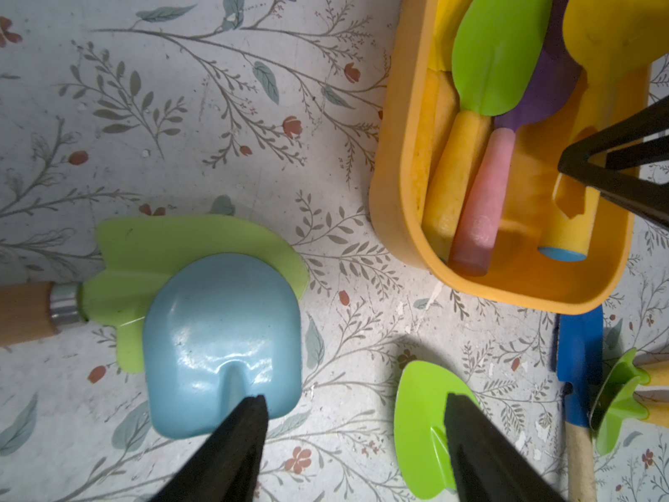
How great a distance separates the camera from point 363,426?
18.0 cm

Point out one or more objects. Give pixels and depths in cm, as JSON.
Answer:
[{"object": "light-blue shovel", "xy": [220, 339], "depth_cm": 14.8}]

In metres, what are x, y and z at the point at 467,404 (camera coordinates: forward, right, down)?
(0.083, 0.041, 0.044)

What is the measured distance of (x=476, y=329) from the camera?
0.674 ft

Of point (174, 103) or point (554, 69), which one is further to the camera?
point (554, 69)

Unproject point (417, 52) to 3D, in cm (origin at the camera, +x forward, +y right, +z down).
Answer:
(11.9, 3.6, -8.0)

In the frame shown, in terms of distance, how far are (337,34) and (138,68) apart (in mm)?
112

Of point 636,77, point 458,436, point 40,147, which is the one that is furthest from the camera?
point 636,77

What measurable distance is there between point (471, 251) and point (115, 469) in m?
0.220

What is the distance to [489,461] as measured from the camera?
0.211 ft

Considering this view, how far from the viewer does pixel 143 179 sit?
147mm

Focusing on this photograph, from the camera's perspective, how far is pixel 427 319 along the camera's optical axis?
0.634ft

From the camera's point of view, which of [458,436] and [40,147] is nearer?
[458,436]

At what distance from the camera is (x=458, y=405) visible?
0.084 meters

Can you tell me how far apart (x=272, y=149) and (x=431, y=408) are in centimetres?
18.8

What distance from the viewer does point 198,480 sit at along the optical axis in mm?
63

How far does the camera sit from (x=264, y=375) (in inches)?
5.98

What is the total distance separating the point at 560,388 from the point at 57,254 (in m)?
0.354
